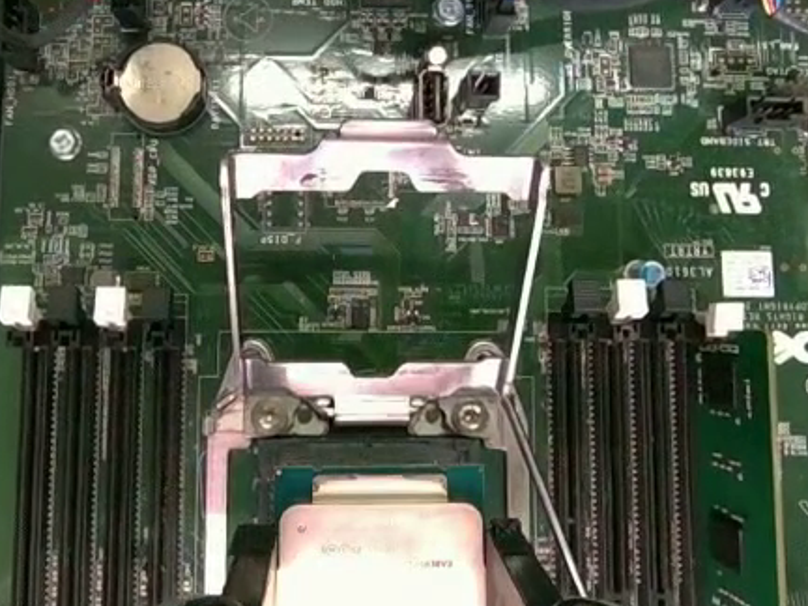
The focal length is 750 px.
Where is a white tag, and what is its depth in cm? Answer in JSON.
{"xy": [747, 270], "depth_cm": 18.3}
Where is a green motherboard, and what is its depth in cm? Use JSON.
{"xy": [756, 470], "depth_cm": 15.1}
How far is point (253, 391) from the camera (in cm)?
17.2
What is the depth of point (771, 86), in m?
0.188
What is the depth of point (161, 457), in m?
0.172
